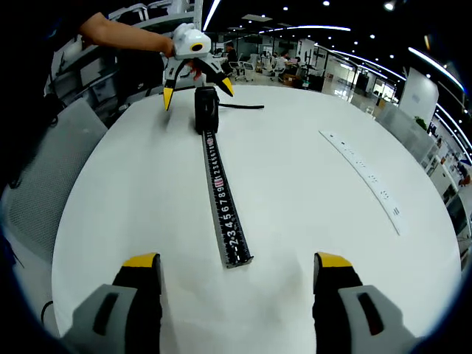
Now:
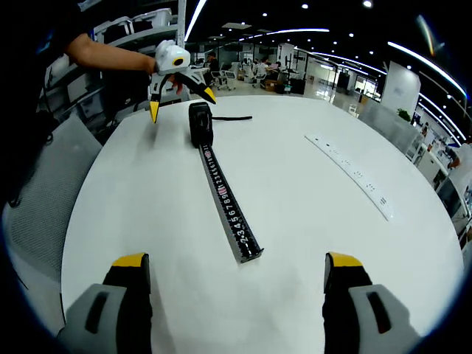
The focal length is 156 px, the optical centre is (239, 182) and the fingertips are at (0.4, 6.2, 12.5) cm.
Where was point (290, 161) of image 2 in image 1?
[300, 157]
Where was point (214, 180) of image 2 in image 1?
[212, 170]
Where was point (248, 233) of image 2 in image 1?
[239, 235]
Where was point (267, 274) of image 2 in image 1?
[261, 277]
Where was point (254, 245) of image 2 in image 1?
[244, 251]
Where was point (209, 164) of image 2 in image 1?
[210, 153]
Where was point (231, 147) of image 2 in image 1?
[238, 135]
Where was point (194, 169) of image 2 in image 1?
[196, 157]
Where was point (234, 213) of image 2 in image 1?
[227, 209]
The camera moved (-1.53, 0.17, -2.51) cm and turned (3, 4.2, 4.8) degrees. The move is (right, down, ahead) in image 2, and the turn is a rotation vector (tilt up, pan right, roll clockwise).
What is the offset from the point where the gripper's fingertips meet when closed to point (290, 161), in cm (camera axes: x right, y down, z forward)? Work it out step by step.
Match in image 1: (300, 157)
Lens distortion: small
Corrected for the turn = (300, 157) rotated by (-3, -4.2, -4.8) degrees = (285, 161)
Disparity in x = 285 - 290 = -5 px, too small to triangulate
Estimated depth ≈ 29.1 cm
Right of the camera ≈ 10.0 cm
Down from the camera ≈ -4.1 cm
From the fingertips = (right, down, depth) - fingertips = (10.0, -4.1, 29.1) - (0.4, 6.2, 12.5) = (9.6, -10.3, 16.6) cm
Between the fingers? no
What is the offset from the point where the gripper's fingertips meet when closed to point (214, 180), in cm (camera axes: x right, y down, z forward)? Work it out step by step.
Match in image 1: (212, 170)
Lens distortion: too large to triangulate
Estimated depth ≈ 23.3 cm
Right of the camera = (x - centre x) · depth / focal length = (214 - 239) · 23.3 / 156 = -3.7 cm
Down from the camera = (y - centre y) · depth / focal length = (180 - 182) · 23.3 / 156 = -0.3 cm
From the fingertips = (right, down, depth) - fingertips = (-3.7, -0.3, 23.3) - (0.4, 6.2, 12.5) = (-4.1, -6.5, 10.8) cm
Between the fingers? no
